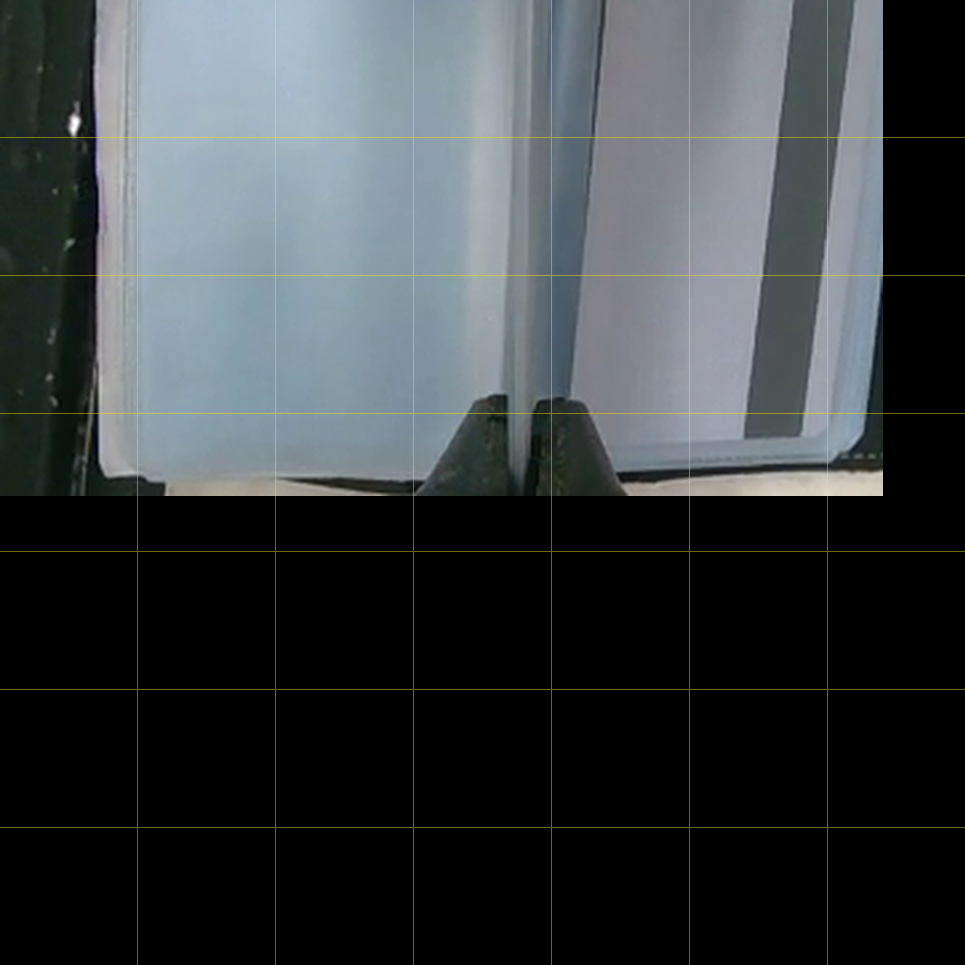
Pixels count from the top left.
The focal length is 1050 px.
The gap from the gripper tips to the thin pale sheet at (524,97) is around 51 mm.
